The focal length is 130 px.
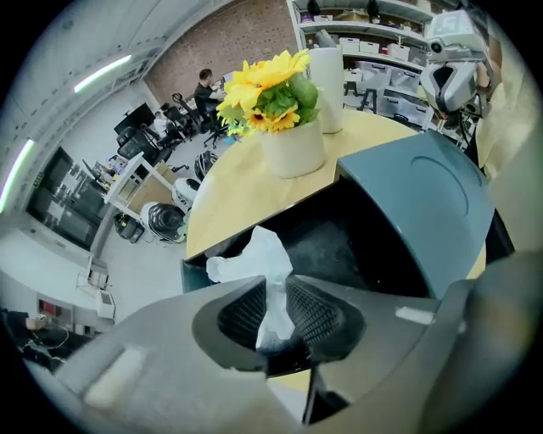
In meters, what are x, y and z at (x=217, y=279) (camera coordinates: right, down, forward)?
(-0.061, 0.072, 0.126)

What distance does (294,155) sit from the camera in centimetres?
17.2

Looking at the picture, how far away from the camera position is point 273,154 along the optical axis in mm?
178

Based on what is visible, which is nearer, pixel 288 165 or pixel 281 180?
pixel 288 165

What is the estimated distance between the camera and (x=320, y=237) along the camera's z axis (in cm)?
14.4

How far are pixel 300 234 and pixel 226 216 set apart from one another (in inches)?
4.82

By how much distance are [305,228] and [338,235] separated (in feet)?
0.131

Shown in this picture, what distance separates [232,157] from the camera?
28.8cm

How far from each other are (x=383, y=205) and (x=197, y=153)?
2.773 meters

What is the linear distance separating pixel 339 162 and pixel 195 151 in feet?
9.493

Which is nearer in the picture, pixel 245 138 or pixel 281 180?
pixel 281 180

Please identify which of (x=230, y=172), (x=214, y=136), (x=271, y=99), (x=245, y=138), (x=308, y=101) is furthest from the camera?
(x=214, y=136)

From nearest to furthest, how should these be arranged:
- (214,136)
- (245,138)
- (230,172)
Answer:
(230,172) → (245,138) → (214,136)

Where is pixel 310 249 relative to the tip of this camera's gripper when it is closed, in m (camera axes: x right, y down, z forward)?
(0.034, -0.013, 0.031)

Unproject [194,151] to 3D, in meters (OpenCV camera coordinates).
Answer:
(-1.576, -1.269, 2.196)

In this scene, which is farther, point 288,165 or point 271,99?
point 288,165

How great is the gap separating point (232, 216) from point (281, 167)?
0.360 feet

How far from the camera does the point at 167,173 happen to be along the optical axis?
4.025ft

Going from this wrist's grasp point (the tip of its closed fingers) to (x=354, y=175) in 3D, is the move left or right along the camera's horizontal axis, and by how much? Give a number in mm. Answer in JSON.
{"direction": "right", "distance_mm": 63}

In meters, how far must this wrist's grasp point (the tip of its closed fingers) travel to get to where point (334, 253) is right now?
0.065

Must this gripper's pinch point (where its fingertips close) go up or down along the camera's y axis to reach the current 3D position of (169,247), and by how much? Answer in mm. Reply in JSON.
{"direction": "down", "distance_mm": 319}

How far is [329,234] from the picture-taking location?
0.142 m

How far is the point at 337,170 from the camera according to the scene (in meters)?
0.119

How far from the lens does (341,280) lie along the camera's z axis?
11.7 cm

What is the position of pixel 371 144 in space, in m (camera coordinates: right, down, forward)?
(0.204, -0.145, 0.208)

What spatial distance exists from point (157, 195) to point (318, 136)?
1702mm

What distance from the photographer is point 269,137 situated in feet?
0.512
